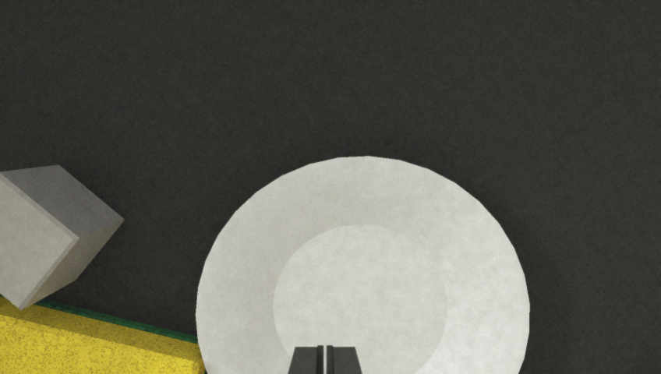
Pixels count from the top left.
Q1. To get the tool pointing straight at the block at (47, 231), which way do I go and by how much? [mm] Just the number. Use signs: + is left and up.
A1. (110, 26)

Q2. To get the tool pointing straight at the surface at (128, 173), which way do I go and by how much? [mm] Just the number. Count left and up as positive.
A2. (95, 40)

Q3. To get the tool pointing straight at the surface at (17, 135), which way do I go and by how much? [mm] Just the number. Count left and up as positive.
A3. (147, 58)

